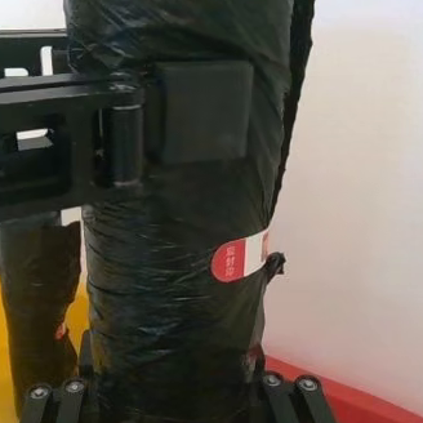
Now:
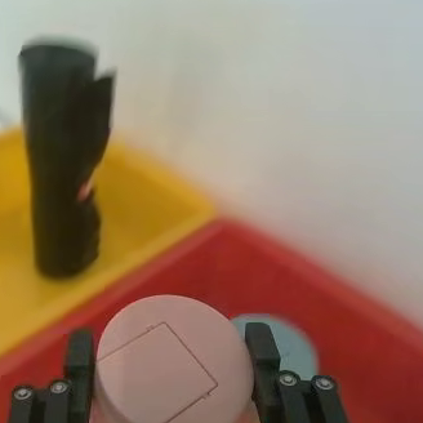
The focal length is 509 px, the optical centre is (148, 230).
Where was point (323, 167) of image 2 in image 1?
hidden
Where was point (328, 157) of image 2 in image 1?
hidden
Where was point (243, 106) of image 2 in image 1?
hidden
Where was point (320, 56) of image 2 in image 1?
hidden
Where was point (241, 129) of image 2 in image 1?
hidden
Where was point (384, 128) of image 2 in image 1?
[286, 273]
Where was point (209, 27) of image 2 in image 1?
hidden
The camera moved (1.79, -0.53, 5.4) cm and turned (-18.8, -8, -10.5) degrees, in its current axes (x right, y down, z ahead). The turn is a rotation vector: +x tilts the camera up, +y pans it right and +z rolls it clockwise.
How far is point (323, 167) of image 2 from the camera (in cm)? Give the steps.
Match in image 1: hidden, so can't triangulate
Depth: about 32.6 cm
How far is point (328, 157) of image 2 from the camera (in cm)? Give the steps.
Match in image 1: hidden, so can't triangulate
Depth: about 32.0 cm
